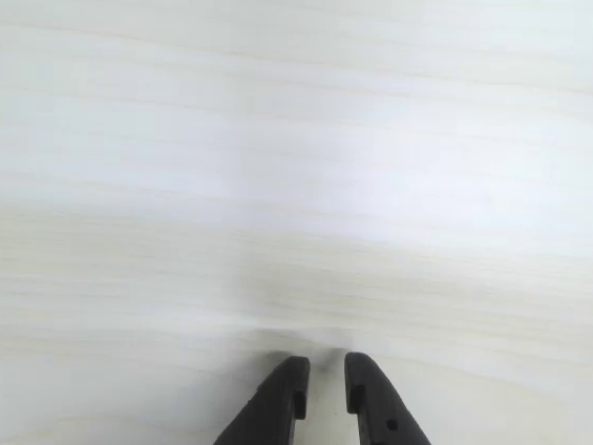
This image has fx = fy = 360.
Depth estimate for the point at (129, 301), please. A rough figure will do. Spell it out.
twelve centimetres
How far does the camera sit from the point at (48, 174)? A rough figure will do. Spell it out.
twelve centimetres
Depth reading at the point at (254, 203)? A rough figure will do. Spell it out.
twelve centimetres
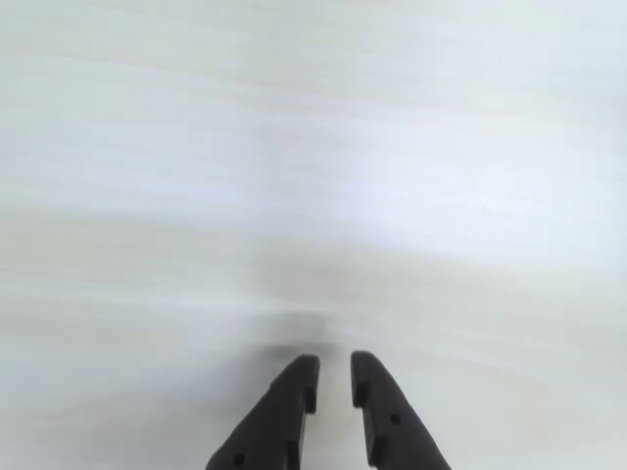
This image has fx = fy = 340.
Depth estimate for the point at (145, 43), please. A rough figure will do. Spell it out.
thirteen centimetres
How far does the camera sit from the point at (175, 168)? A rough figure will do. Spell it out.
thirteen centimetres
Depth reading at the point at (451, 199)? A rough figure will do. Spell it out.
thirteen centimetres
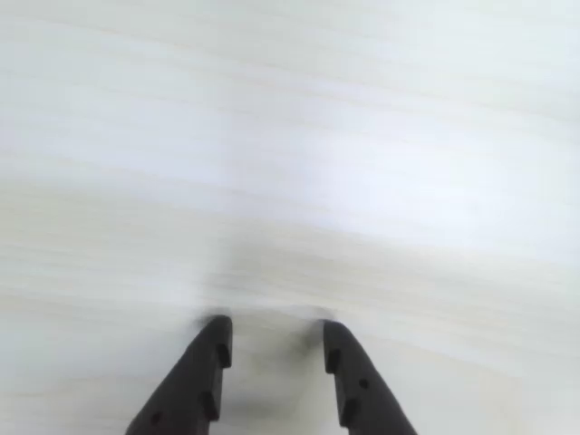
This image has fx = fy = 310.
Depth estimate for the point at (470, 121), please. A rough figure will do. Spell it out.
twelve centimetres
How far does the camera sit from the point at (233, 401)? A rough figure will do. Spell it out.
thirteen centimetres
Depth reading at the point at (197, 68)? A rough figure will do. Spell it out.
twelve centimetres
